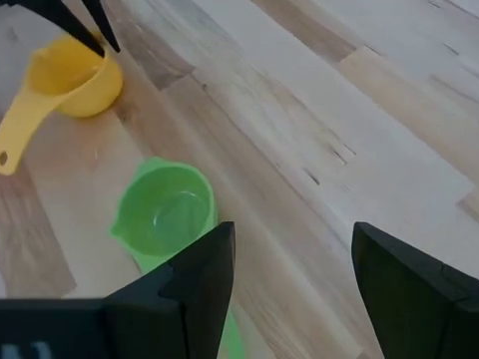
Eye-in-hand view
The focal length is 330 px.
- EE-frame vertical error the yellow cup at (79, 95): Up 30 millimetres.
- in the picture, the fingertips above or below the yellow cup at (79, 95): Below.
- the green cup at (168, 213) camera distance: 238 millimetres.
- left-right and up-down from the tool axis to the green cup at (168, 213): Left 82 millimetres and down 49 millimetres.
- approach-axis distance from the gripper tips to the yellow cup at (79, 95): 175 millimetres.
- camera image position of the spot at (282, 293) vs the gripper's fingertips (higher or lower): Lower.
